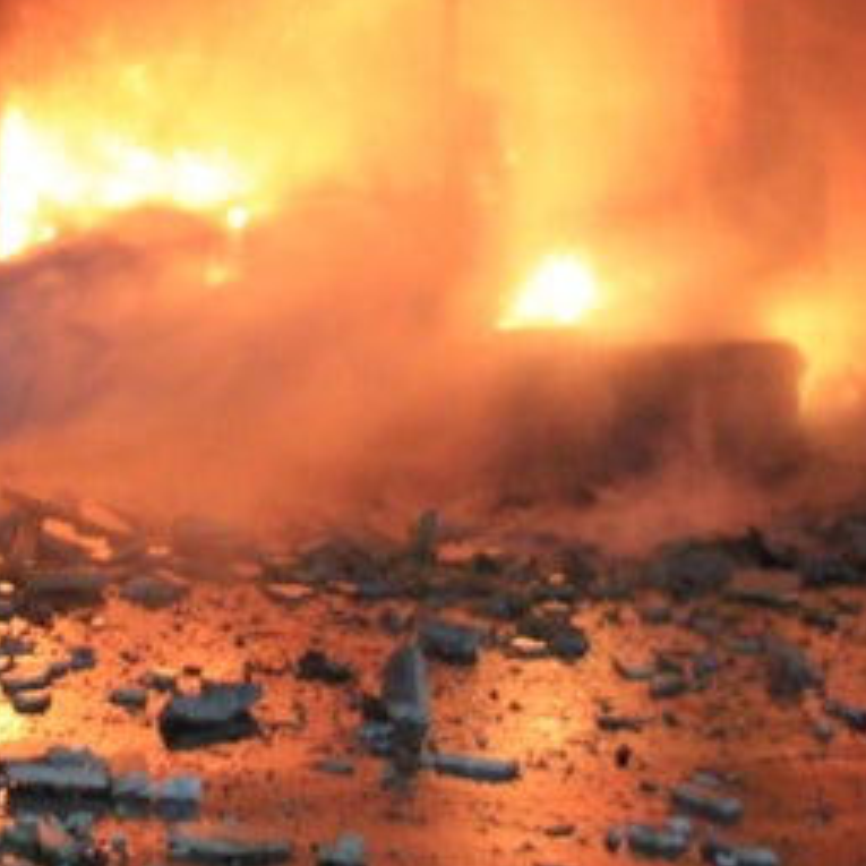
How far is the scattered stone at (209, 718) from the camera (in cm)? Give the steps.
Endpoints: (157, 719), (256, 707)
Physical span ≈ 34.1 cm
Span in pixels = √((256 − 157)² + (719 − 707)²) = 100 px
Focal length ≈ 2110 px
Depth = focal length × physical span / span in pixels = 2110 × 34.1 / 100 = 719.5 cm
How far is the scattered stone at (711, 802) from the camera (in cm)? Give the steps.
Endpoints: (670, 790), (743, 813)
Physical span ≈ 23.2 cm
Span in pixels = √((743 − 670)² + (813 − 790)²) = 77 px
Depth = focal length × physical span / span in pixels = 2110 × 23.2 / 77 = 635.7 cm
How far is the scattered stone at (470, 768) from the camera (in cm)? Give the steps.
Endpoints: (430, 765), (520, 773)
Physical span ≈ 29.4 cm
Span in pixels = √((520 − 430)² + (773 − 765)²) = 90 px
Depth = focal length × physical span / span in pixels = 2110 × 29.4 / 90 = 689.3 cm
